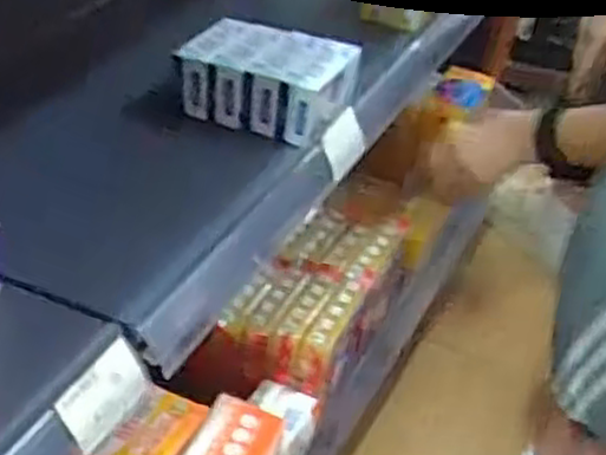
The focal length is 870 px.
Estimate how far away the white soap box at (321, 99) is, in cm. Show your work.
Endpoints: (323, 38), (305, 145)
Actual span ≈ 10.1 cm
Span in the image = √((323 - 305)² + (145 - 38)²) = 109 px
Distance from the camera = focal length × actual span / span in the image = 870 × 10.1 / 109 = 80.6 cm
